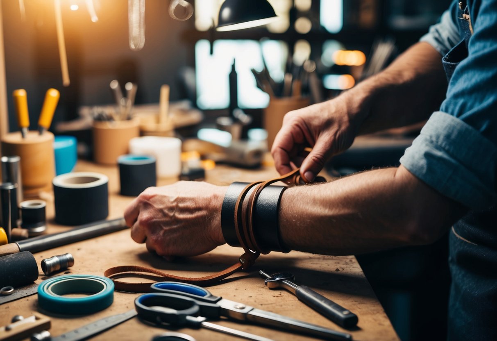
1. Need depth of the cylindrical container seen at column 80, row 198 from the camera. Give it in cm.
119.3 cm.
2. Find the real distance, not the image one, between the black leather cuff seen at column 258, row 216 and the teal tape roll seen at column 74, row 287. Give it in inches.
10.3 in.
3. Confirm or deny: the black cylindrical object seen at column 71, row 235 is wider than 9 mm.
Yes.
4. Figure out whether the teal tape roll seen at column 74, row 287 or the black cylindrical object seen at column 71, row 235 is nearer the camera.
The teal tape roll.
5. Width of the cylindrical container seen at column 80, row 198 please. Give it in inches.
3.6 in.
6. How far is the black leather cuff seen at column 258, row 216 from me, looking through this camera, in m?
1.024 m.
